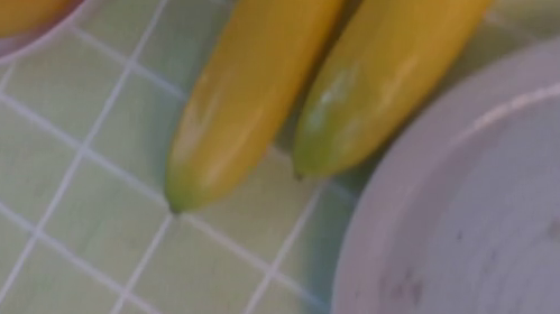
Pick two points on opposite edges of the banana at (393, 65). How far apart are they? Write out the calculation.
Actual size: about 3.6 cm
Edges: (343, 33), (430, 89)
Size in the image = sqrt((430 - 343)^2 + (89 - 33)^2) = 103 px
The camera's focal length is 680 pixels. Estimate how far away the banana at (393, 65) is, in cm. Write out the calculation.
Distance from the camera = focal length * actual size / size in the image = 680 * 3.6 / 103 = 23.8 cm
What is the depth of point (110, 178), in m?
0.299
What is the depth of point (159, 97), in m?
0.294
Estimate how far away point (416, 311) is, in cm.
26.0
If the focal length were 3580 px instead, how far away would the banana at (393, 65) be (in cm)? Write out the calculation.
Distance from the camera = focal length * actual size / size in the image = 3580 * 3.6 / 103 = 125.1 cm
